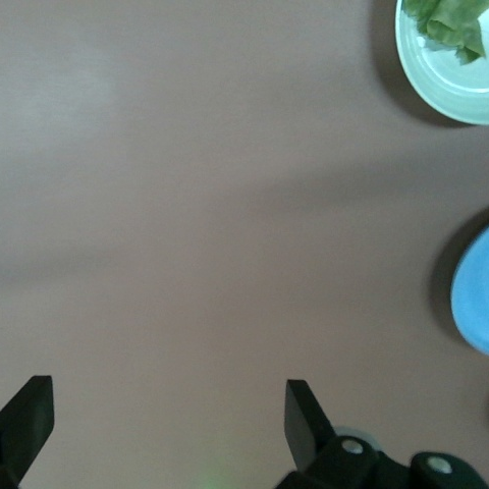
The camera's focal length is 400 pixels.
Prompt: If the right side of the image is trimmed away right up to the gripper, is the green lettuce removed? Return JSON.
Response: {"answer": "yes"}

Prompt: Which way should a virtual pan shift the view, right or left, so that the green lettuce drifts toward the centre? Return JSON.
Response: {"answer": "right"}

